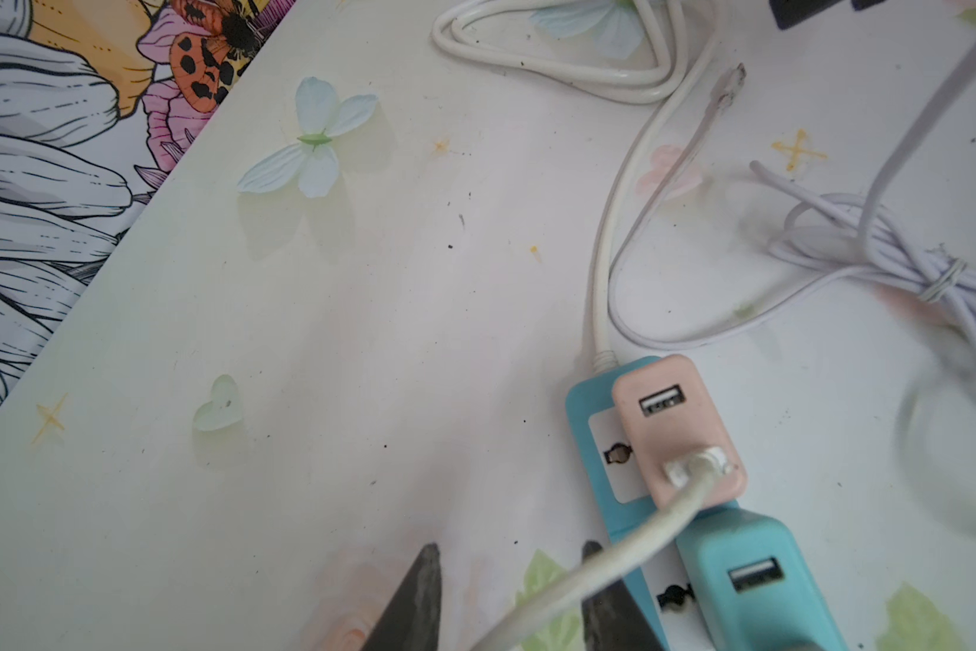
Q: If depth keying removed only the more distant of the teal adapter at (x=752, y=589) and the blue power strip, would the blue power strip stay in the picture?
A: no
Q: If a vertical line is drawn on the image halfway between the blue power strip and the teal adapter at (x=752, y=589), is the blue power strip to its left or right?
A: left
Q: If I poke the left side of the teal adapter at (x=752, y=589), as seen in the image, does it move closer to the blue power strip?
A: no
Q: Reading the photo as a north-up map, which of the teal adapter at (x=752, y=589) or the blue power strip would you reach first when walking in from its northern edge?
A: the blue power strip
